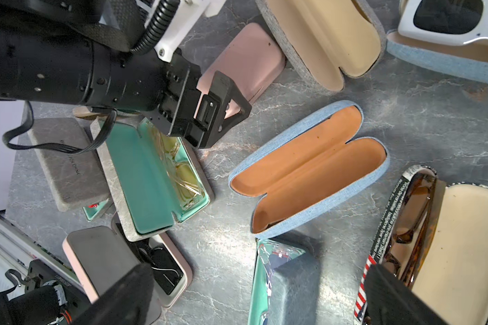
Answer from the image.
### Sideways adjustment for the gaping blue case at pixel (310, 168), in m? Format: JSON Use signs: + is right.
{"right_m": 0.062}

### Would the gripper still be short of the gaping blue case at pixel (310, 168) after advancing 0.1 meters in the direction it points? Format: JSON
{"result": true}

